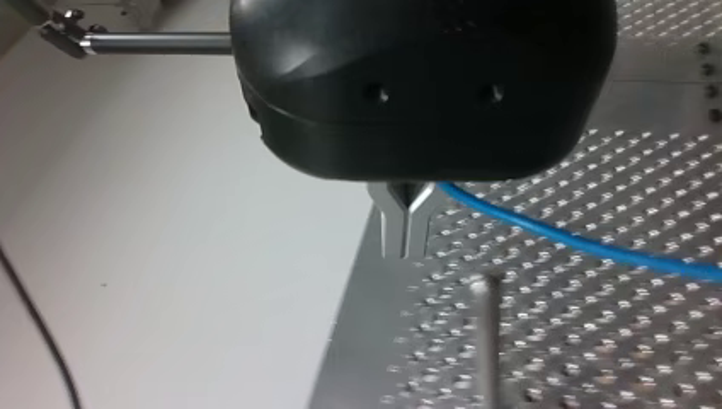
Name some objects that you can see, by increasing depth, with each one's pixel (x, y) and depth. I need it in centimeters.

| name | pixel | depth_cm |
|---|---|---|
| metal rod | [486, 292] | 18.4 |
| metal rod | [94, 43] | 74.0 |

